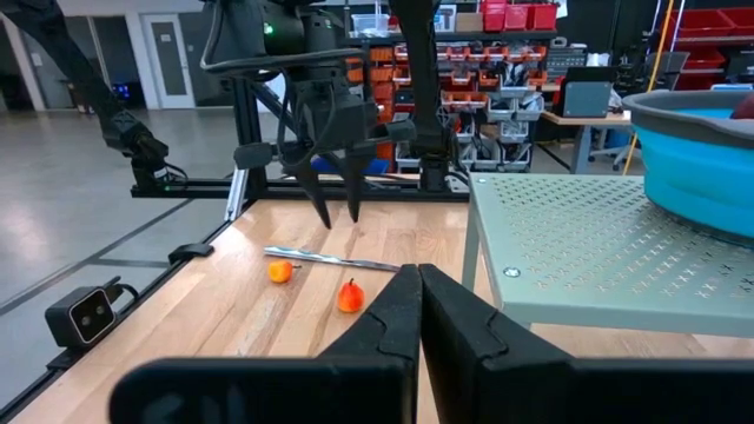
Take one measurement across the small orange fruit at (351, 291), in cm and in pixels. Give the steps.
Actual span ~ 3.6 cm
Edges: (351, 279), (351, 312)
Apparent span = 312 - 279 = 33 px
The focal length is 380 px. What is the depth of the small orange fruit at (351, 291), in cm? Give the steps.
Distance = focal length * actual span / apparent span = 380 * 3.6 / 33 = 41.5 cm
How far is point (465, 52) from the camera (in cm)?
215.5
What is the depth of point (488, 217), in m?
0.291
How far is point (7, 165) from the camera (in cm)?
412.7
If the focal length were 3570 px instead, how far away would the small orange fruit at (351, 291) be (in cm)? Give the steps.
Distance = focal length * actual span / apparent span = 3570 * 3.6 / 33 = 389.5 cm
